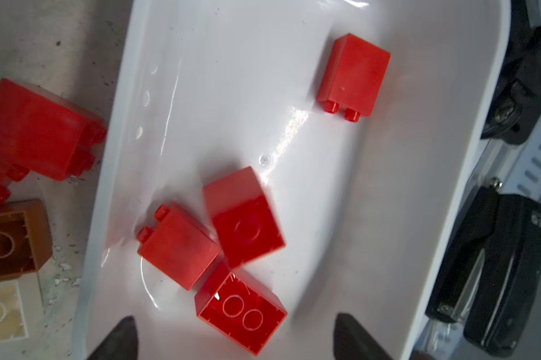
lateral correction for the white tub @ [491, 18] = Right by 4.6 inches.
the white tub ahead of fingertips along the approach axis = 3.2 inches.
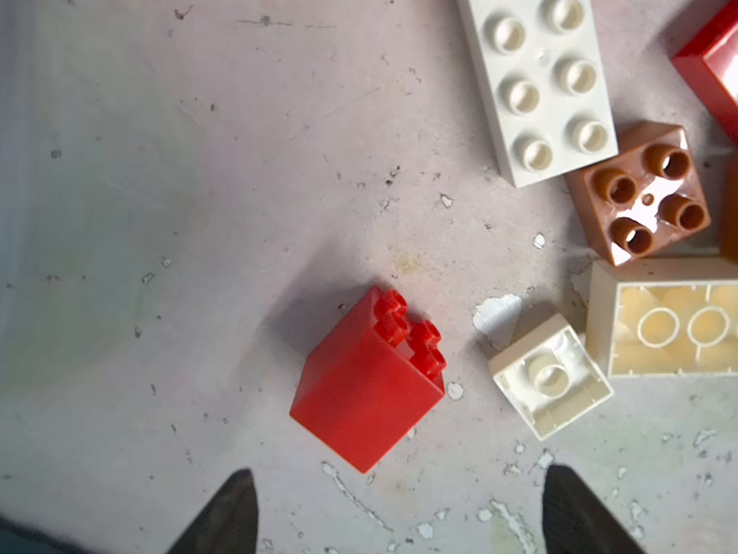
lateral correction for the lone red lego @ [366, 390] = Left by 0.4 inches.
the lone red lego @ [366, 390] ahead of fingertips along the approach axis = 1.7 inches.
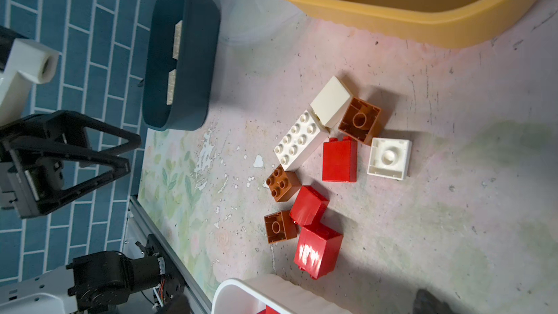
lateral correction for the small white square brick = Right by 3.3 inches.
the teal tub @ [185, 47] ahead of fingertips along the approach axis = 13.6 inches.
